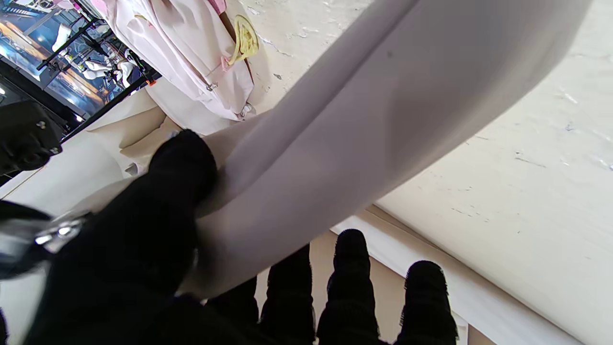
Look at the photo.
* **Distance (the point at (59, 14), the school bag at pixel (191, 62)):** 4086mm
* **the school bag at pixel (191, 62)/the point at (42, 52) closer to camera:** the school bag at pixel (191, 62)
* **range to the point at (543, 275):** 279mm
* **farther from lens, the point at (596, 200) or the point at (54, 29):** the point at (54, 29)
* **camera range to the point at (583, 134):** 150mm
* **estimated depth of the point at (475, 268):** 377mm
* **line length the point at (596, 200) to the point at (475, 268):** 241mm
* **range to the point at (59, 14):** 2984mm
